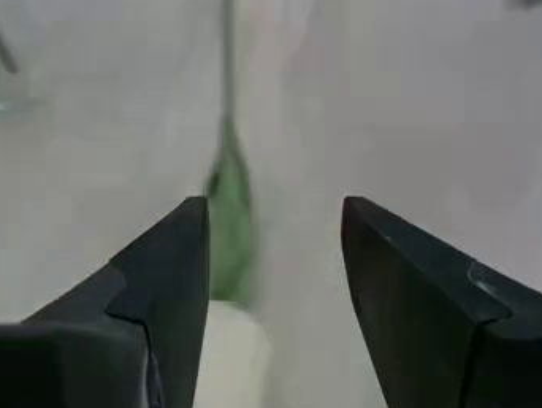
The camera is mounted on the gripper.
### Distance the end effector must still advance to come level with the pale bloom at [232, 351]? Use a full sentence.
The forward offset of the pale bloom at [232, 351] from the gripper's fingertips along the gripper's axis is 2.0 in.

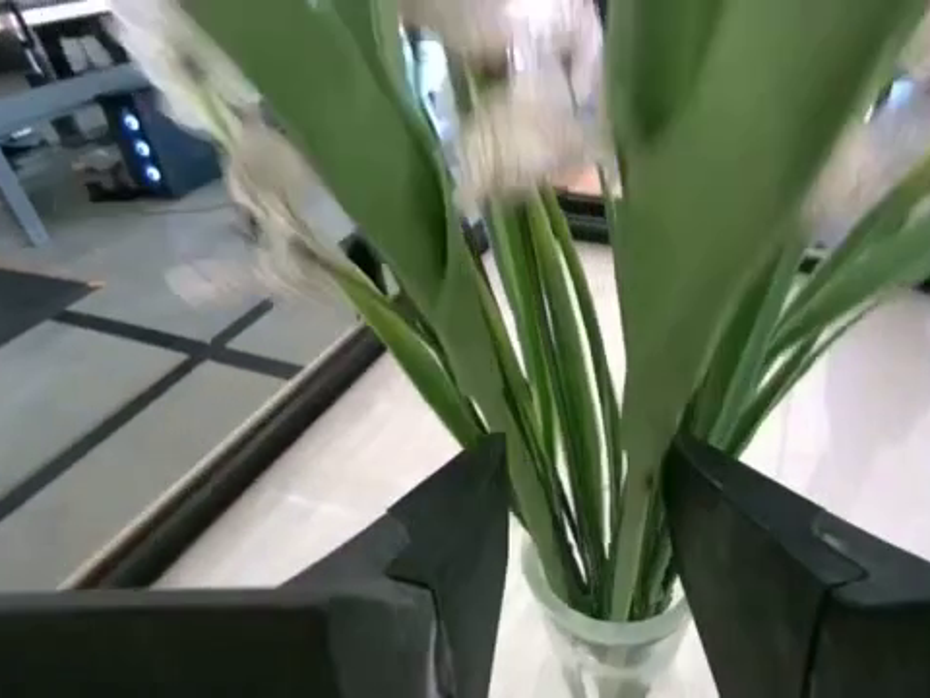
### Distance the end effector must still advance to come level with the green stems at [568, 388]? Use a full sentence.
The forward offset of the green stems at [568, 388] from the gripper's fingertips along the gripper's axis is 0.5 in.

